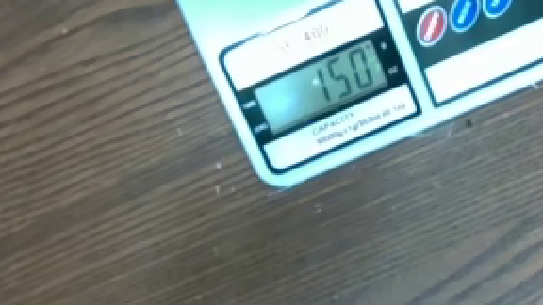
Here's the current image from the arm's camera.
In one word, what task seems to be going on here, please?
Weighing
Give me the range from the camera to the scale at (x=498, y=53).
25.0 centimeters
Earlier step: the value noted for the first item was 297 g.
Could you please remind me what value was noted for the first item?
The value noted for the first item was 297 g.
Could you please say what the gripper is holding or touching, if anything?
No gripper is visible in the photo, and nothing can be seen being held or touched.
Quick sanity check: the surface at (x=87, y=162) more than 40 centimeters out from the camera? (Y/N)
N
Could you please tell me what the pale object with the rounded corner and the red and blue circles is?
It is a digital scale.
